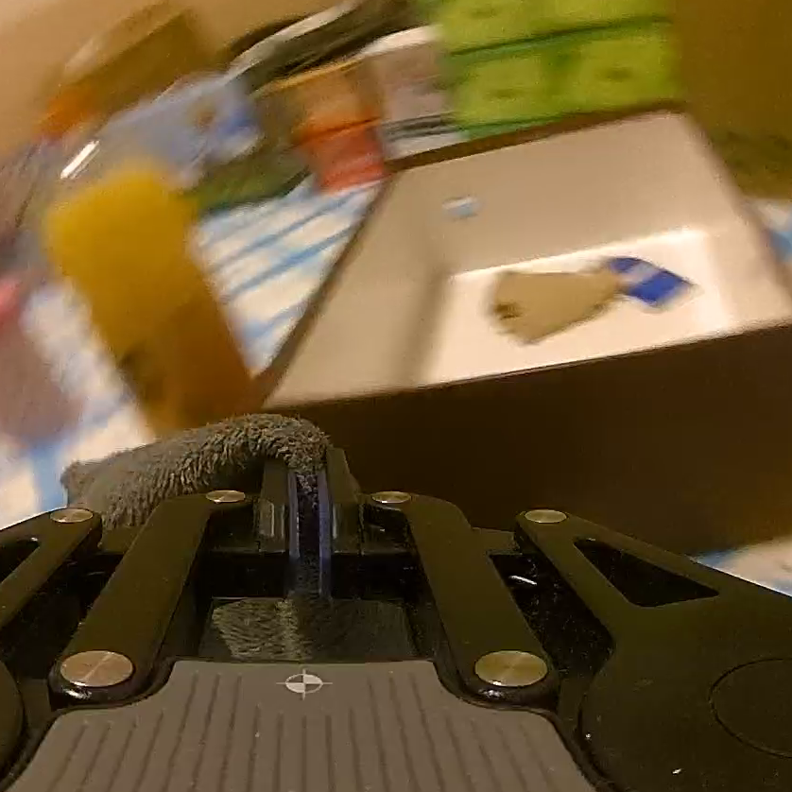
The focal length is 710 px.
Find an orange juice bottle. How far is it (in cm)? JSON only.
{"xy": [117, 224], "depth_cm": 38.0}
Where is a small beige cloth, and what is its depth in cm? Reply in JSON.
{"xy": [532, 304], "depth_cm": 49.6}
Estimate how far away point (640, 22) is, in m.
0.56
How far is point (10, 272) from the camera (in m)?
1.06
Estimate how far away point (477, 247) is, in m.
0.60
